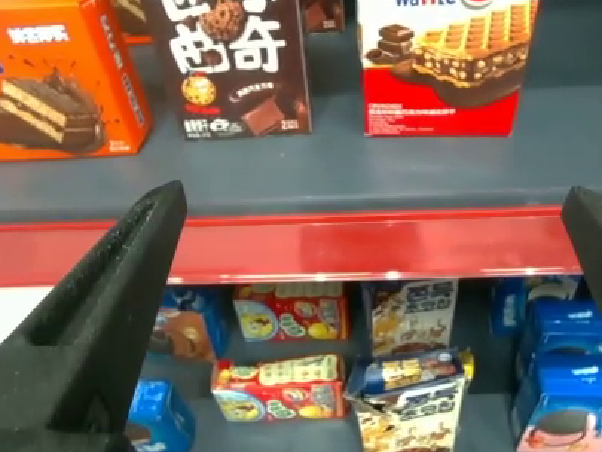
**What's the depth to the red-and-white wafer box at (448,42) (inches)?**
11 in

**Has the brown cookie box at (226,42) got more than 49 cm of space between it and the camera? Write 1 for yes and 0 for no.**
0

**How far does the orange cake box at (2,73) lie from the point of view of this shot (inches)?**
11 in

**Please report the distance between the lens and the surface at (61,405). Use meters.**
0.07 m

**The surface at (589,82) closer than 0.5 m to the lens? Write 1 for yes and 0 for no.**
1

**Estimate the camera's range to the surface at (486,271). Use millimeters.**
260 mm

